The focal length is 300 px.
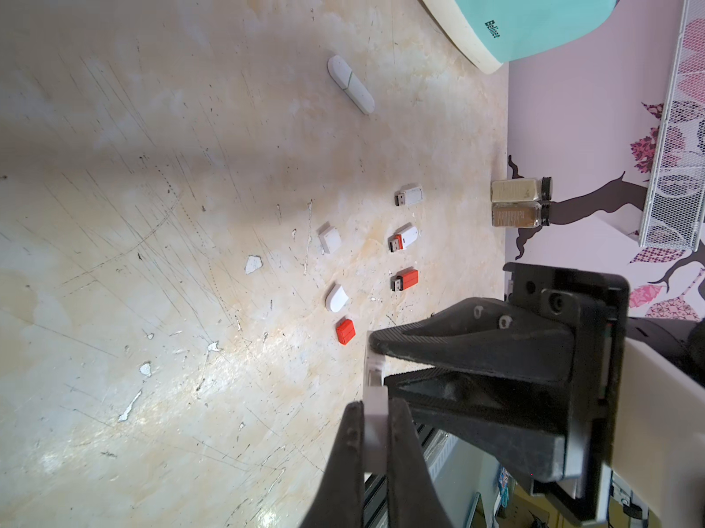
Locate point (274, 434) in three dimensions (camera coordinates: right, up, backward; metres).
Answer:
(-0.060, -0.125, -0.242)

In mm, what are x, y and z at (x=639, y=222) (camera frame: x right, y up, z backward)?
(616, 84, -591)

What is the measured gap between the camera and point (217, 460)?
20.9 centimetres

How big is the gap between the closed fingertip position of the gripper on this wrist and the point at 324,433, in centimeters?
21.6

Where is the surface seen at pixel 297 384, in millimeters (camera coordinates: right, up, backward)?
(-45, -94, -254)

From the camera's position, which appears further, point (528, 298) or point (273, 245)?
point (273, 245)

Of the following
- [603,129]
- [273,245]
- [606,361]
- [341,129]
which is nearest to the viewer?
[606,361]

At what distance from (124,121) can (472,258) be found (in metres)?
0.529

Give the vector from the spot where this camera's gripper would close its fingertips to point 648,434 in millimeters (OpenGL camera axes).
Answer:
(99, -10, -3)

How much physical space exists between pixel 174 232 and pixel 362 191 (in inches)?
6.72

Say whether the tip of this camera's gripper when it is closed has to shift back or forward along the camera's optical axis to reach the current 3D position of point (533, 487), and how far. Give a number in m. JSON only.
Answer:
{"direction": "forward", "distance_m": 0.038}

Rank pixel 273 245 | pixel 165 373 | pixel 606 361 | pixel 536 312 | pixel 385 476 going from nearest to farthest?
1. pixel 385 476
2. pixel 606 361
3. pixel 536 312
4. pixel 165 373
5. pixel 273 245

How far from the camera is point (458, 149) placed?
459 millimetres

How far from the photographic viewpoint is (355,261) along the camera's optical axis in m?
0.296

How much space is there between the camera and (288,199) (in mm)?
230

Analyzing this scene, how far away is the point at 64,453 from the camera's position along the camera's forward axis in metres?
0.152

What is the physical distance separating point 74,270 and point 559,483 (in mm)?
239

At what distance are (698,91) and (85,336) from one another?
35.05 inches

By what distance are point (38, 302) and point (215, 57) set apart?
150 millimetres

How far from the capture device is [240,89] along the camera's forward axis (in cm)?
19.4

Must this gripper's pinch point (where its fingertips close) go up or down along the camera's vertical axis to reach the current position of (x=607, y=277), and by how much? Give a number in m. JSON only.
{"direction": "up", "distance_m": 0.042}

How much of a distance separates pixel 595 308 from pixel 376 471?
0.339ft

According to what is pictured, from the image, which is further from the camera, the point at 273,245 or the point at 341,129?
the point at 341,129

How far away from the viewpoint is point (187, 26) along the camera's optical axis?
0.551 ft

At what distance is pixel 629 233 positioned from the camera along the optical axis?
1.990 ft

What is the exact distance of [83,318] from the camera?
0.151 meters

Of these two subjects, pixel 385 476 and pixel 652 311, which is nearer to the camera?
pixel 385 476
